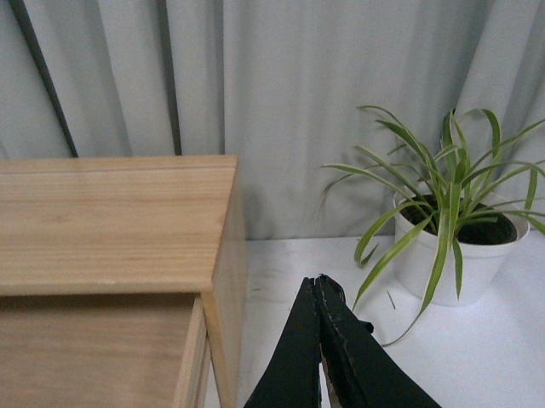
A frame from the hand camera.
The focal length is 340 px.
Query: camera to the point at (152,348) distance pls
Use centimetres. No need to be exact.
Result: About 31 centimetres.
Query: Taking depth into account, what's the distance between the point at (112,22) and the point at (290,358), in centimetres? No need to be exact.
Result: About 48 centimetres.
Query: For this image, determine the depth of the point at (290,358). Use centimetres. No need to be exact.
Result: About 7 centimetres.
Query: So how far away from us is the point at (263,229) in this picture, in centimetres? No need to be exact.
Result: About 64 centimetres.
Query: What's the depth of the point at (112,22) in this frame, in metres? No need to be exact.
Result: About 0.42 metres.
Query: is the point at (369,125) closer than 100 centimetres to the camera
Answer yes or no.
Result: Yes.
